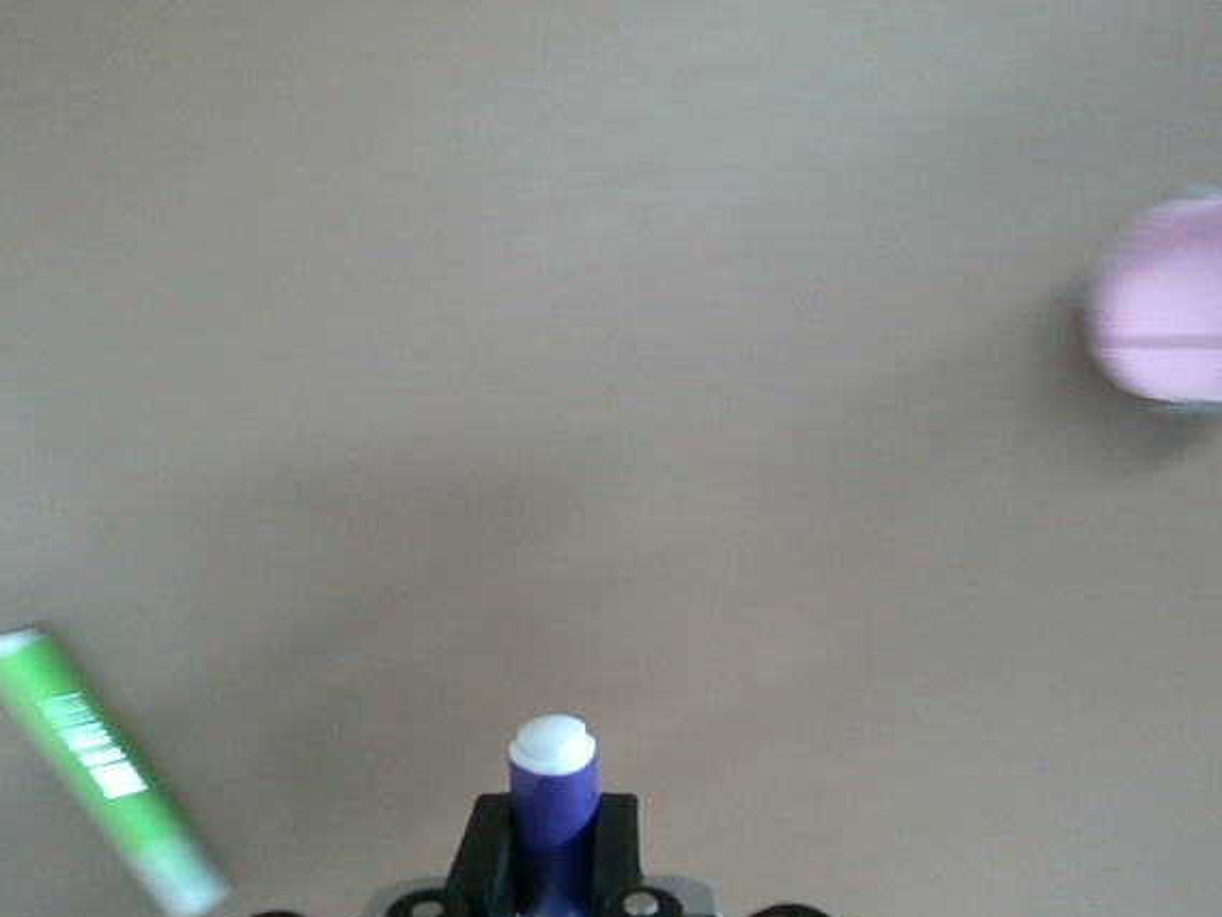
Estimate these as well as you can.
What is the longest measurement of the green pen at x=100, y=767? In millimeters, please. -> 136 mm
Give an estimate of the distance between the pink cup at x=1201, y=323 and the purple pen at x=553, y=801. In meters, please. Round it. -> 0.30 m
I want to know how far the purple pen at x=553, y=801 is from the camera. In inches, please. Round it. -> 6 in
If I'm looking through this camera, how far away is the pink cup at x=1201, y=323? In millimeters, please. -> 299 mm
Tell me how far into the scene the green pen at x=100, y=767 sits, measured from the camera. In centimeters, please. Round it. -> 32 cm
